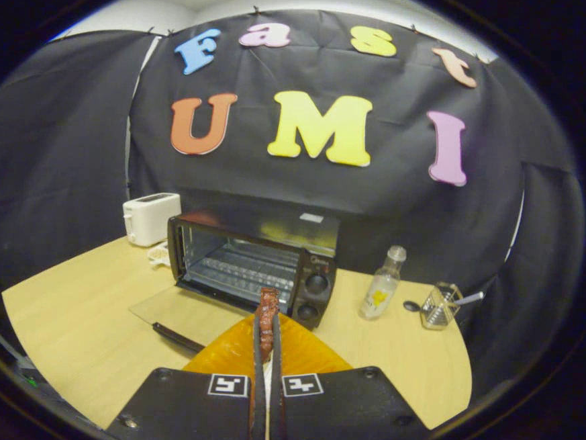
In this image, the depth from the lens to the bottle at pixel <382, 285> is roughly 42 cm.
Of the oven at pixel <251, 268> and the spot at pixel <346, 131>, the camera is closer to the oven at pixel <251, 268>.
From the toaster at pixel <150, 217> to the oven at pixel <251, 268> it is 41 cm.
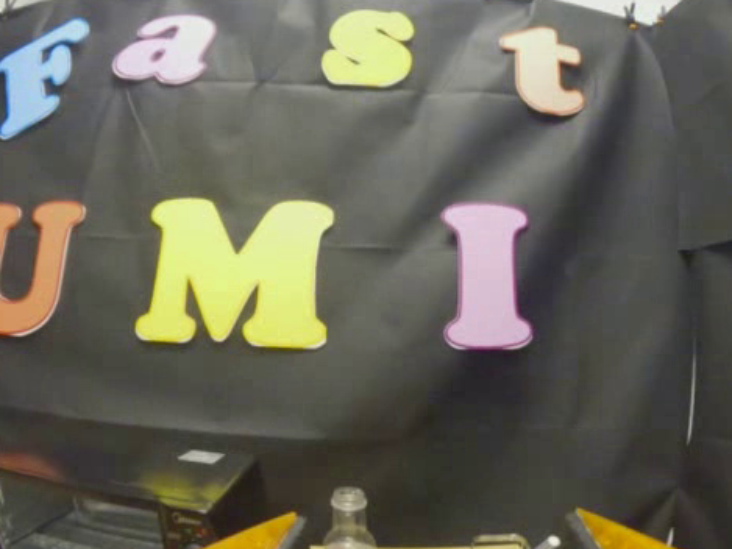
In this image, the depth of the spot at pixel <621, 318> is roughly 89 cm.
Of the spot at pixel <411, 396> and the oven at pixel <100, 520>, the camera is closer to the oven at pixel <100, 520>.
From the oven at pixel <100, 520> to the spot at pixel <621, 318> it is 103 cm.
